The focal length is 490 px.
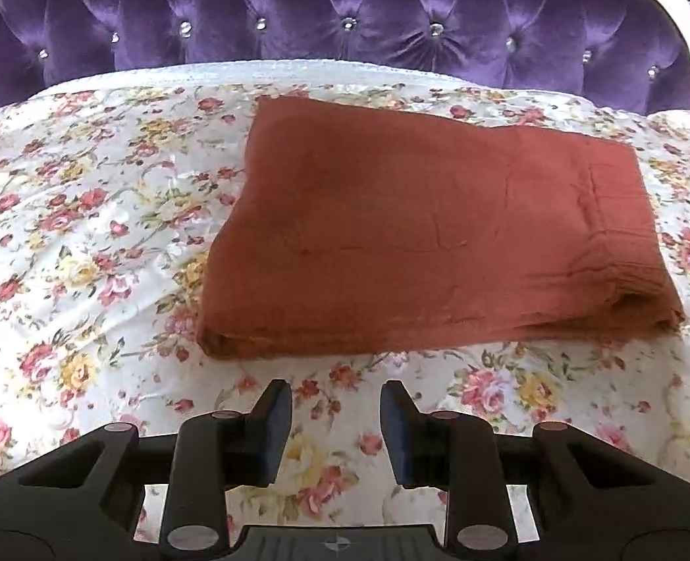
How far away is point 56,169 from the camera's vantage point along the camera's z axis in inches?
15.56

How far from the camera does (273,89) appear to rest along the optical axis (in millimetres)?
491

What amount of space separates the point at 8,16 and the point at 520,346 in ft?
2.265

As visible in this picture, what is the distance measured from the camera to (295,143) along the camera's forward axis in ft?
1.160

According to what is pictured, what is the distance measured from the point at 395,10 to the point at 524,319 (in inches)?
16.17

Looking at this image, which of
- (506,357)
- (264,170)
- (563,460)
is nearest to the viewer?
(563,460)

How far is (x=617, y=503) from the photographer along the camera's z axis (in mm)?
63

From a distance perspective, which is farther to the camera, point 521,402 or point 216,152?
point 216,152

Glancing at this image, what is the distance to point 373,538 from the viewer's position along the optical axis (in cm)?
6.2

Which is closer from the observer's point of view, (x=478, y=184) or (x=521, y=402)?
(x=521, y=402)

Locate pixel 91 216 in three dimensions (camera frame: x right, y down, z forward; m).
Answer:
(-0.189, -0.048, 0.329)

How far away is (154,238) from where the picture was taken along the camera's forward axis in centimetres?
32.8

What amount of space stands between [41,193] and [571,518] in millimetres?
445

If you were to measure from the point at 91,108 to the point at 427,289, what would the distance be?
1.429 feet

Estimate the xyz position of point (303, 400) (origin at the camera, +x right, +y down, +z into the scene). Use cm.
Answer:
(-2.1, 6.3, 25.2)

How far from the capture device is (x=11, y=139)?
44.6cm

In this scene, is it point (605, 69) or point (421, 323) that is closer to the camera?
point (421, 323)

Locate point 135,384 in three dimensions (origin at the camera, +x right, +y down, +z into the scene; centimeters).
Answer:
(-11.6, 5.8, 25.1)

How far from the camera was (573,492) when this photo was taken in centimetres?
6.9

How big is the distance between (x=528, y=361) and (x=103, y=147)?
40.9cm

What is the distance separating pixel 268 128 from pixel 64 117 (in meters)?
0.286

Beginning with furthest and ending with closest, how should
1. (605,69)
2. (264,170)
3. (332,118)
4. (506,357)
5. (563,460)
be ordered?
(605,69) → (332,118) → (264,170) → (506,357) → (563,460)

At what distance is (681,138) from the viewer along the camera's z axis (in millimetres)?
497
